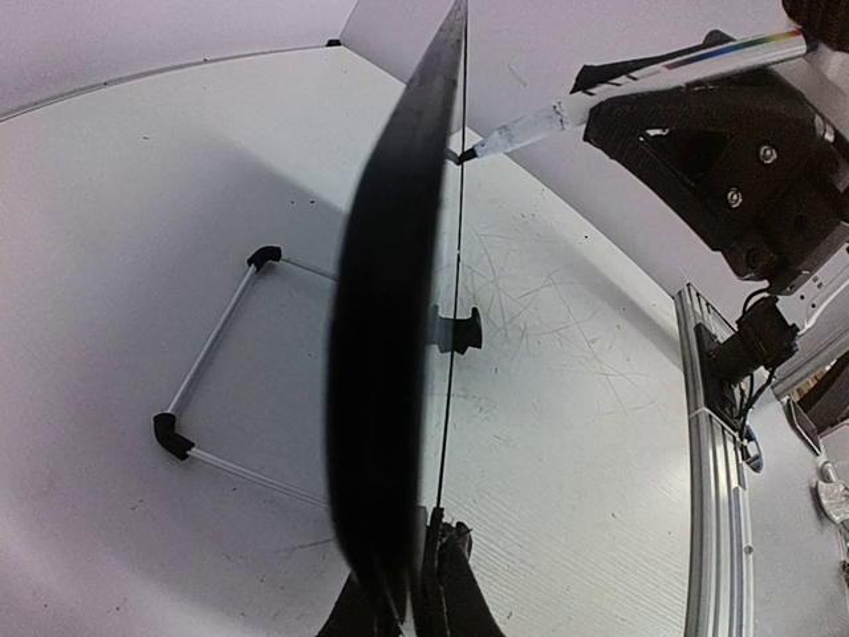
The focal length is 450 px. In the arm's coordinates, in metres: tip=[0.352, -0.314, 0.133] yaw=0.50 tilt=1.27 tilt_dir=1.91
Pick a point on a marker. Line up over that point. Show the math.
Marker: pixel (738, 56)
Spot straight below the gripper: (288, 599)
Error right in the picture ~ 0.054 m
Error up in the picture ~ 0.101 m
Picture right, in the arm's axes = (cos(yaw), sin(yaw)) = (cos(0.50), sin(0.50)) = (0.878, 0.479)
Picture up, in the arm's axes = (-sin(yaw), cos(yaw)) = (-0.479, 0.878)
Move = error right * picture right + error up * picture up = 0.054 * (0.878, 0.479) + 0.101 * (-0.479, 0.878) = (-0.001, 0.115) m
Goal = tip + move = (0.352, -0.314) + (-0.001, 0.115) = (0.351, -0.199) m
Length of the move = sqrt((-0.001)**2 + 0.115**2) = 0.115 m
Lined up before moving (within 0.02 m)? 0.115 >= 0.02, so no
